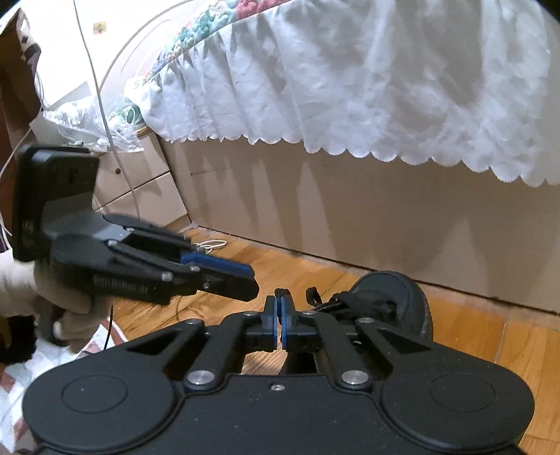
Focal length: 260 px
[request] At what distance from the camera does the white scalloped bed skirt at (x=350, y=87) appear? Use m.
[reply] 0.260 m.
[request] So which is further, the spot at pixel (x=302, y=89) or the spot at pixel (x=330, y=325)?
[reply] The spot at pixel (x=302, y=89).
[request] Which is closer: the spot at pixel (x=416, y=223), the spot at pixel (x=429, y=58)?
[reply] The spot at pixel (x=429, y=58).
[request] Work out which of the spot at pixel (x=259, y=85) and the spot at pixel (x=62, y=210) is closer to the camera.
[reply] The spot at pixel (x=62, y=210).
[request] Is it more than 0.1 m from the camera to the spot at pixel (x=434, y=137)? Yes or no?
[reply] Yes.
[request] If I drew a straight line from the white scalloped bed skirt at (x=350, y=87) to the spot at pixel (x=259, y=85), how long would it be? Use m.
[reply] 0.156 m.
